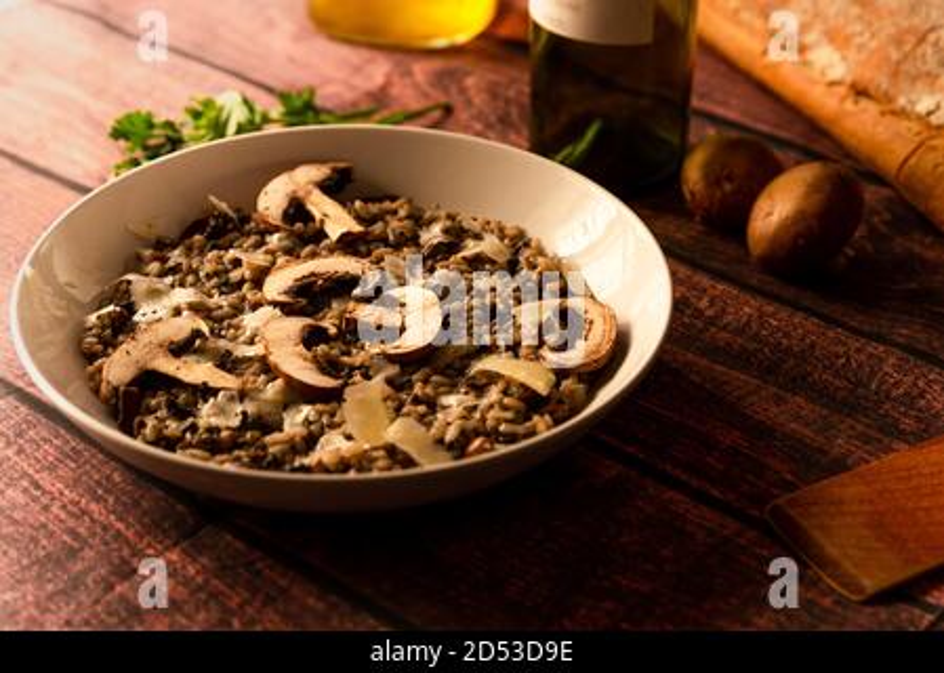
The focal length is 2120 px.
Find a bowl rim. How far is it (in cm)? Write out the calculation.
Pixel: (331, 478)
Edge pixels: (15, 339), (671, 314)
Apparent size = sqrt((671 - 15)^2 + (339 - 314)^2) = 656 px
Physical size: about 20.1 cm
Depth = focal length * physical size / apparent size = 2120 * 20.1 / 656 = 65.0 cm
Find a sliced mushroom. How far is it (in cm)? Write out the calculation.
Pixel: (160, 358)
Edge pixels: (106, 360), (236, 377)
Apparent size = sqrt((236 - 106)^2 + (377 - 360)^2) = 131 px
Physical size: about 4.3 cm
Depth = focal length * physical size / apparent size = 2120 * 4.3 / 131 = 69.6 cm
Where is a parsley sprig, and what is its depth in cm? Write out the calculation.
Pixel: (236, 120)
Edge pixels: (110, 133), (446, 104)
Apparent size = sqrt((446 - 110)^2 + (133 - 104)^2) = 337 px
Physical size: about 13.9 cm
Depth = focal length * physical size / apparent size = 2120 * 13.9 / 337 = 87.4 cm
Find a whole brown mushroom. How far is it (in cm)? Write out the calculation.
Pixel: (804, 219)
Edge pixels: (757, 263), (850, 173)
Apparent size = sqrt((850 - 757)^2 + (263 - 173)^2) = 129 px
Physical size: about 4.9 cm
Depth = focal length * physical size / apparent size = 2120 * 4.9 / 129 = 80.5 cm
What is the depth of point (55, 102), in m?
0.938
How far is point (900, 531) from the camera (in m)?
0.671
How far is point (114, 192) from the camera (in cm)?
77.2
